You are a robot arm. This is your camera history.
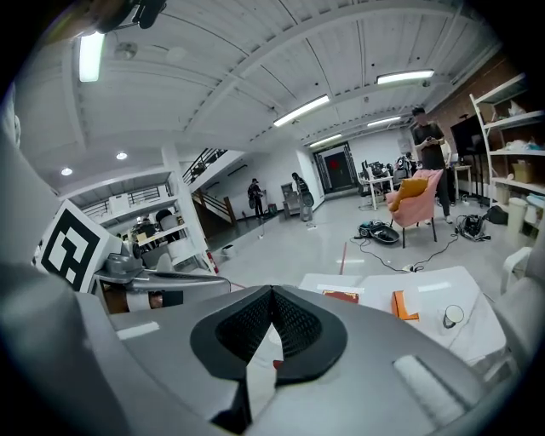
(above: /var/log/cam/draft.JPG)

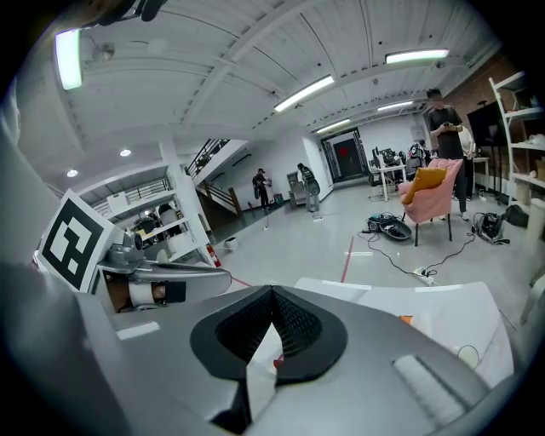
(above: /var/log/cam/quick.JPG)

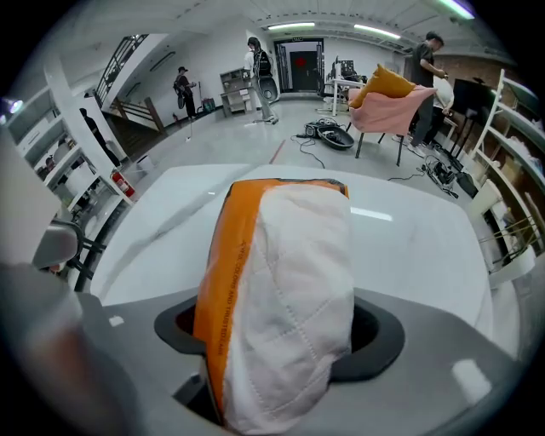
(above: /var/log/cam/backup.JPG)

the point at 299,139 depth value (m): 1.4
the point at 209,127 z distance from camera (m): 2.6
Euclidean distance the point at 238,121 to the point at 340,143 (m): 2.4
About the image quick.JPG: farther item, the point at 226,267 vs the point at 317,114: point at 317,114
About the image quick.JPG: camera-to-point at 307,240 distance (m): 2.1
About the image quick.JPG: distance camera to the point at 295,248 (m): 2.0
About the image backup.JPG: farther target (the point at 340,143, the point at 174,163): point at 174,163
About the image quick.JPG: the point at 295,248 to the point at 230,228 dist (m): 2.3
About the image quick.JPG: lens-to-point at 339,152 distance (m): 5.3
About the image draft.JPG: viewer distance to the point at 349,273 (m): 1.2
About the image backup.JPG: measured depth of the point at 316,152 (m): 1.1
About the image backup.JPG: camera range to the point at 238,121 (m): 2.4
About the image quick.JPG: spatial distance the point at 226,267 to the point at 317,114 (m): 5.0
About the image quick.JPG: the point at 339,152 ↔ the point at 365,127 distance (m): 1.7
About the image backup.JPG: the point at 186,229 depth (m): 0.2
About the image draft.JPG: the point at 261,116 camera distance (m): 2.5
